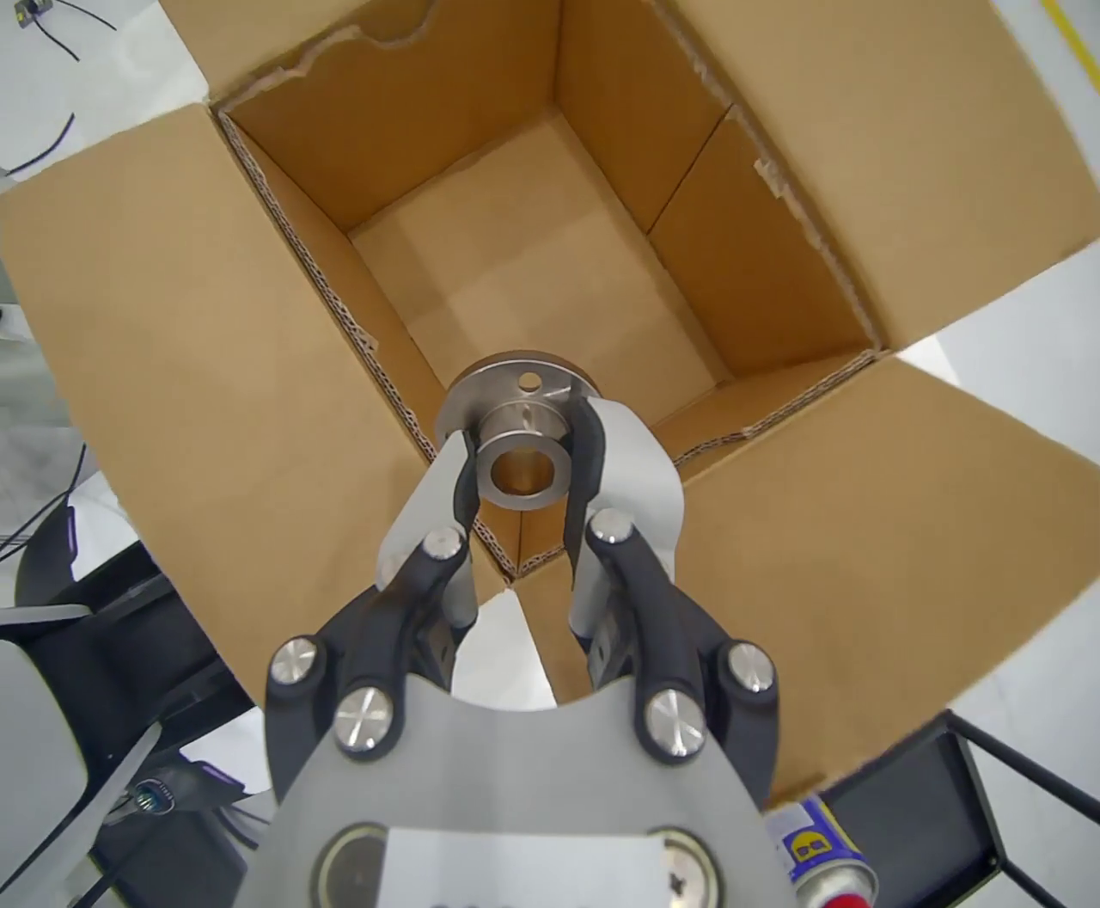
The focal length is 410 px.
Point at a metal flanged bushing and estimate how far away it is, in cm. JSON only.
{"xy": [513, 398], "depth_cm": 13.0}
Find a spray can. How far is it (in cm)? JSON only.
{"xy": [800, 831], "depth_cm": 23.9}
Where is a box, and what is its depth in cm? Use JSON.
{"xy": [719, 206], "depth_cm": 25.1}
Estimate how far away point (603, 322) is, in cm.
35.5
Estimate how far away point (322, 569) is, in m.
0.188
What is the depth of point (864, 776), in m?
0.591
